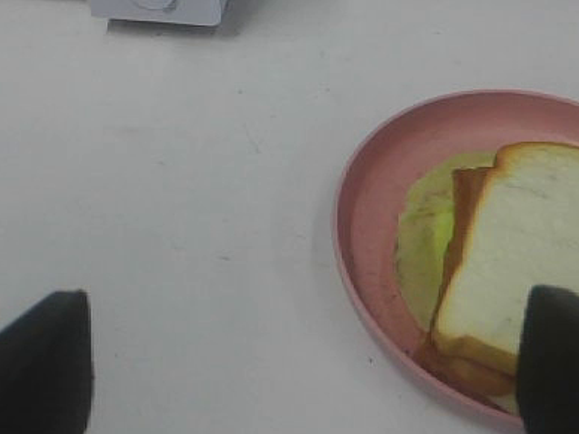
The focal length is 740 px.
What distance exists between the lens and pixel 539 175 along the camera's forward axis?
1.258ft

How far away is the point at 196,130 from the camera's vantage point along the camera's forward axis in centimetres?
47.5

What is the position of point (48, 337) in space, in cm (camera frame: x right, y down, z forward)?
(-3.2, 1.6, 10.3)

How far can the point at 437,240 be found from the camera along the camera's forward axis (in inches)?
15.33

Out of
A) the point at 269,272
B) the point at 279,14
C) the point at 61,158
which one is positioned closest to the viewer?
the point at 269,272

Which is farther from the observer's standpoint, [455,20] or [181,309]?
[455,20]

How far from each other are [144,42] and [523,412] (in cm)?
45.5

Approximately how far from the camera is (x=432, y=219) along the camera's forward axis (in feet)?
1.314

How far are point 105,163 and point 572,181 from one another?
0.888ft

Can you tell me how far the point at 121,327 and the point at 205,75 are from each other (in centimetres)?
19.0

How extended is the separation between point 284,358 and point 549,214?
5.94 inches

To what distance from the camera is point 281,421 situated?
366 millimetres

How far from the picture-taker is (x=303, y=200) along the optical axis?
441mm

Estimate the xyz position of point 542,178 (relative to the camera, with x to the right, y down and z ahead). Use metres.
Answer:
(0.130, -0.020, 0.382)

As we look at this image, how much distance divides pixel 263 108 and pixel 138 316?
16.3cm

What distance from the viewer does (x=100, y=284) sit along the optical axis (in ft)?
1.346

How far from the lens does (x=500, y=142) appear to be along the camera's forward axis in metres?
0.451

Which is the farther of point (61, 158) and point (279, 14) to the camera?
point (279, 14)

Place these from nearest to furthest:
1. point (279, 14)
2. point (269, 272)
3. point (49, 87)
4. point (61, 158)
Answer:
point (269, 272) → point (61, 158) → point (49, 87) → point (279, 14)

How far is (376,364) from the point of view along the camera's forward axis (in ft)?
1.252

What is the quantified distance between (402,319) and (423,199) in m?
0.070

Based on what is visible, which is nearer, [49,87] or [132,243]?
[132,243]

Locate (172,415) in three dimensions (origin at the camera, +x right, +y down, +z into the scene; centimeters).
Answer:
(-5.6, 9.4, 36.9)
